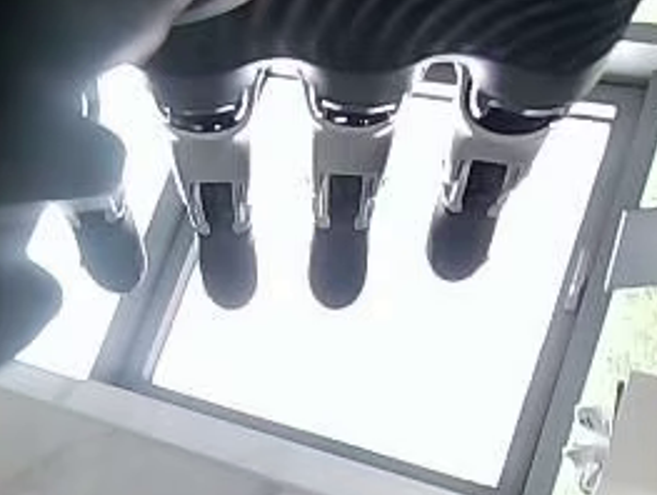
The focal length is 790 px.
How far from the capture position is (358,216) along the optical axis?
182 mm

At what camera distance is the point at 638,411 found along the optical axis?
1.312 meters

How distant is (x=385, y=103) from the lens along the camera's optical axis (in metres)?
0.143

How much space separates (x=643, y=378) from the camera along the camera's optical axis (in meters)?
1.341

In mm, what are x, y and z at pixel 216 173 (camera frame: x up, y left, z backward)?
(14, 23, -163)

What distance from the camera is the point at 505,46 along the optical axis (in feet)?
0.357

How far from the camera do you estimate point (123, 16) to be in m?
0.075

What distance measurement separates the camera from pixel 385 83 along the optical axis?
0.409 feet

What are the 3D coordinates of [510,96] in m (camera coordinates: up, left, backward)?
(0.021, -0.027, -0.126)

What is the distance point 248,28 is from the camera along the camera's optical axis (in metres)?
0.101

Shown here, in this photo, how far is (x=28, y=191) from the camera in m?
0.074

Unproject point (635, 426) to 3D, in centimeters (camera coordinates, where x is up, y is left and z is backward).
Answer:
(-29.5, -50.3, -130.1)
